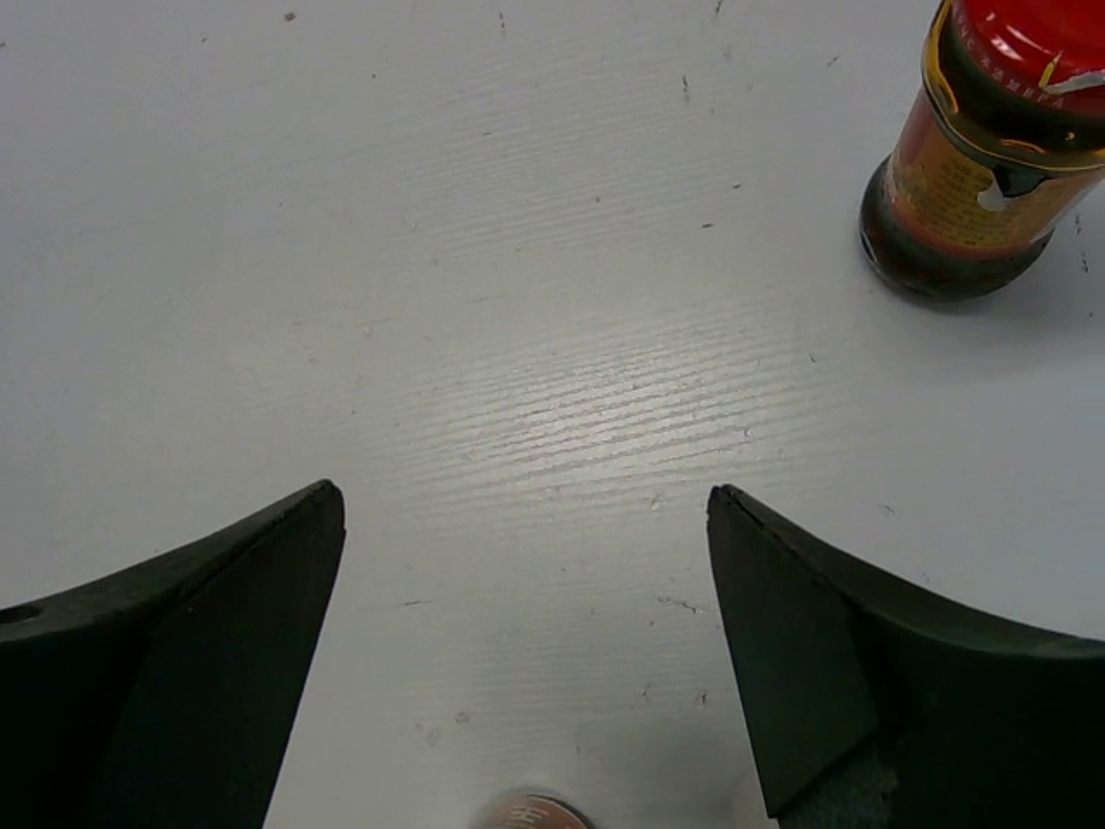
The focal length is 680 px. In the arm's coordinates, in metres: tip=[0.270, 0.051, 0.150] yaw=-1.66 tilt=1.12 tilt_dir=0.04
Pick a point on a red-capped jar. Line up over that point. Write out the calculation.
Red-capped jar: at (998, 151)
Spot straight below the gripper: (621, 534)
Offset right in the picture ≈ 0.115 m
Offset up in the picture ≈ 0.090 m
Picture right, in the arm's axes = (cos(yaw), sin(yaw)) = (cos(-1.66), sin(-1.66)) = (-0.089, -0.996)
Picture up, in the arm's axes = (-sin(yaw), cos(yaw)) = (0.996, -0.089)
Move = offset right * picture right + offset up * picture up = 0.115 * (-0.089, -0.996) + 0.090 * (0.996, -0.089) = (0.079, -0.123) m
New position = tip + move = (0.270, 0.051) + (0.079, -0.123) = (0.349, -0.072) m
Length of the move = sqrt(0.079^2 + (-0.123)^2) = 0.146 m
Lined up before the move (within 0.02 m)? 0.146 >= 0.02, so no
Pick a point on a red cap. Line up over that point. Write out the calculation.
Red cap: at (1038, 47)
Spot straight below the gripper: (621, 534)
Offset right in the picture ≈ 0.114 m
Offset up in the picture ≈ 0.096 m
Picture right, in the arm's axes = (cos(yaw), sin(yaw)) = (cos(-1.66), sin(-1.66)) = (-0.089, -0.996)
Picture up, in the arm's axes = (-sin(yaw), cos(yaw)) = (0.996, -0.089)
Move = offset right * picture right + offset up * picture up = 0.114 * (-0.089, -0.996) + 0.096 * (0.996, -0.089) = (0.085, -0.122) m
New position = tip + move = (0.270, 0.051) + (0.085, -0.122) = (0.355, -0.071) m
Length of the move = sqrt(0.085^2 + (-0.122)^2) = 0.149 m
Lined up before the move (within 0.02 m)? 0.149 >= 0.02, so no
